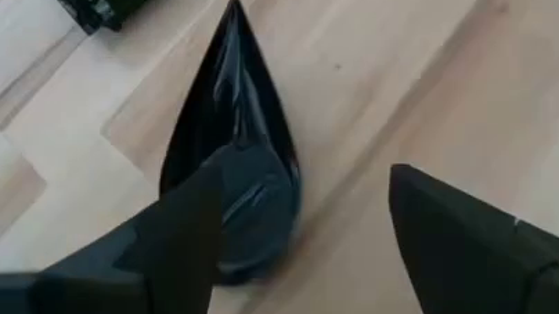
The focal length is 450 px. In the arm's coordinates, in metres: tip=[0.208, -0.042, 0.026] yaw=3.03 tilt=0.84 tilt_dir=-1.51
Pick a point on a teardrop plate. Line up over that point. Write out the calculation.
Teardrop plate: pixel (234, 150)
Going straight down, the gripper lands at: (324, 226)
Offset right in the picture ≈ -0.027 m
Offset up in the picture ≈ 0.023 m
Picture right, in the arm's axes = (cos(yaw), sin(yaw)) = (cos(3.03), sin(3.03)) = (-0.994, 0.111)
Picture up, in the arm's axes = (-sin(yaw), cos(yaw)) = (-0.111, -0.994)
Move = offset right * picture right + offset up * picture up = -0.027 * (-0.994, 0.111) + 0.023 * (-0.111, -0.994) = (0.024, -0.026) m
New position = tip + move = (0.208, -0.042) + (0.024, -0.026) = (0.232, -0.068) m
Length of the move = sqrt(0.024^2 + (-0.026)^2) = 0.035 m
Lined up to begin with (within 0.02 m)? 0.035 >= 0.02, so no
